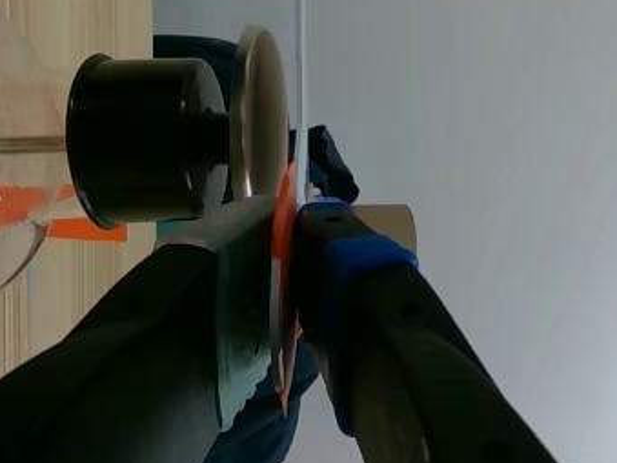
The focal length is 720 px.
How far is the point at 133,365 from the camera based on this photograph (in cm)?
8.1

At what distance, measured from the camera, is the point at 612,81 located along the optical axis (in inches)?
42.45

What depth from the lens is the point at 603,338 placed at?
1.468 m

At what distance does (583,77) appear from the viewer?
3.535 feet

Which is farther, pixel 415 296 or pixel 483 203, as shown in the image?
pixel 483 203

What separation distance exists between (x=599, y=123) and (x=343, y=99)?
0.421m

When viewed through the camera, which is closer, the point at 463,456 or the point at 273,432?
the point at 463,456

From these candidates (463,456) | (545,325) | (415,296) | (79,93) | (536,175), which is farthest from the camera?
(545,325)

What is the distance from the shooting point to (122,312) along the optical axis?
0.089 metres

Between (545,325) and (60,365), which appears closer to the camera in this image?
(60,365)

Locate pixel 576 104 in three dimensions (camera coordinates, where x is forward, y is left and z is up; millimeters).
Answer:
(1110, -430, 203)

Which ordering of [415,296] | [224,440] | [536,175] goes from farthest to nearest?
1. [536,175]
2. [224,440]
3. [415,296]

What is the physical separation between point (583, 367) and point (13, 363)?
142.5 cm

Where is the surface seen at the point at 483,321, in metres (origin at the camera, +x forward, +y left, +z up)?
(1.465, -0.364, -0.187)

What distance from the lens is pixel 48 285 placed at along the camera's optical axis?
38.3 centimetres

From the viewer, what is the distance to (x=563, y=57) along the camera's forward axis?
1.060m

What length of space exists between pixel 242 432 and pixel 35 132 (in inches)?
20.66

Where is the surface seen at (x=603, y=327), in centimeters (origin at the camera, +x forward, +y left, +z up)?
(144.5, -61.3, -19.9)

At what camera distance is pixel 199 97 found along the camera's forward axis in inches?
6.02

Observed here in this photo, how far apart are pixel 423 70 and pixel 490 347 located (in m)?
0.689

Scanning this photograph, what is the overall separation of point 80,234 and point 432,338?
0.371 metres

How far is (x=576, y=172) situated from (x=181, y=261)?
1198 mm

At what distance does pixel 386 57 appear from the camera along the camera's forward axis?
1080 mm
